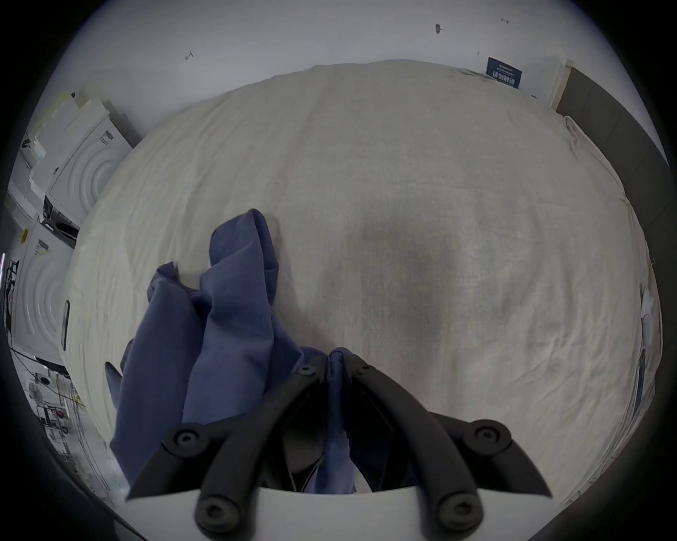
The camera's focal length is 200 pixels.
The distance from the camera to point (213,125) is 313 millimeters.
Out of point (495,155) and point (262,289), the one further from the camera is point (495,155).
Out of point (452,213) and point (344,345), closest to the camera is point (344,345).
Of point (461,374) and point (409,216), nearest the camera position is point (461,374).
